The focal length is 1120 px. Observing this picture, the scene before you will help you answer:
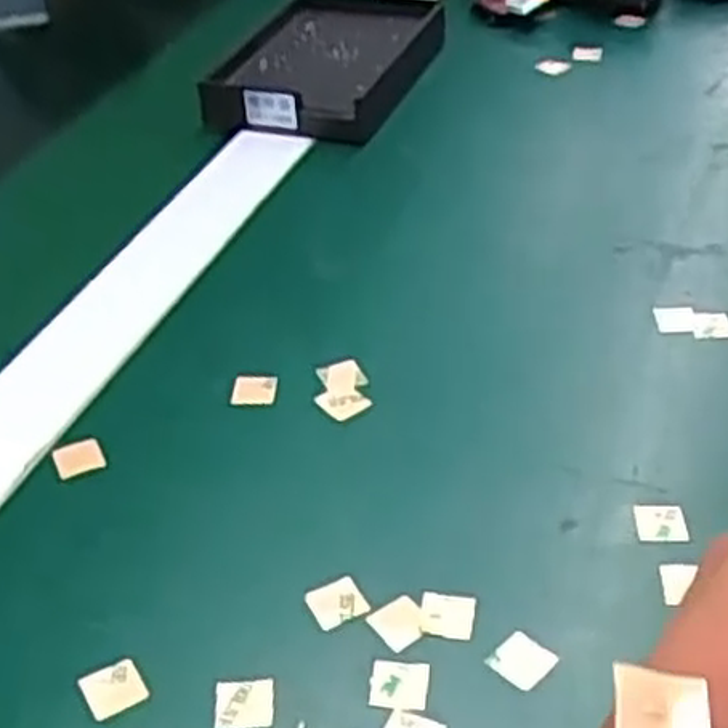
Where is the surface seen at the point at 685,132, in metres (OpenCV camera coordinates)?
(0.162, -0.116, 0.563)

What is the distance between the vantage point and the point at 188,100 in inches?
22.71

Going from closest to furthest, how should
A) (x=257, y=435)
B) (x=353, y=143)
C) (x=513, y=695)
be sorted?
1. (x=513, y=695)
2. (x=257, y=435)
3. (x=353, y=143)

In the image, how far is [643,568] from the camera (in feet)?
1.103

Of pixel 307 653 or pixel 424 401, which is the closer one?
pixel 307 653

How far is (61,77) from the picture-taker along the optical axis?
135.3cm

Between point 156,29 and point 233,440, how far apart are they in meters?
1.024

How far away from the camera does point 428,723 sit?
0.295 m

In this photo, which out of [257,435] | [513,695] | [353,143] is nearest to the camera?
[513,695]

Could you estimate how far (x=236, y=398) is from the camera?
40.9 cm

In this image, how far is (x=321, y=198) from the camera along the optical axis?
51.5 centimetres

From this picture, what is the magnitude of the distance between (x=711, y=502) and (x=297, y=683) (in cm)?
14.6

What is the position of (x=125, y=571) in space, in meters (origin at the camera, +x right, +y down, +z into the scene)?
(-0.073, 0.063, 0.343)

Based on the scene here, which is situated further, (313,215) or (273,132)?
(273,132)

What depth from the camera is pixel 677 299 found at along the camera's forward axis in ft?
1.467

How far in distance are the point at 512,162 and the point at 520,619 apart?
0.286 meters

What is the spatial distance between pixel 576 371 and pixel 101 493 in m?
0.179

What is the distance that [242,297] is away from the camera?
0.452 m

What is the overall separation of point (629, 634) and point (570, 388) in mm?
119

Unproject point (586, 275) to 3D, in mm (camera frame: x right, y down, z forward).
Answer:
(92, -37, 464)

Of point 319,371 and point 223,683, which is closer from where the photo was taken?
point 223,683

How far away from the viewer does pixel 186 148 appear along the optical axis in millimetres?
576

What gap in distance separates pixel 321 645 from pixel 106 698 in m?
0.061
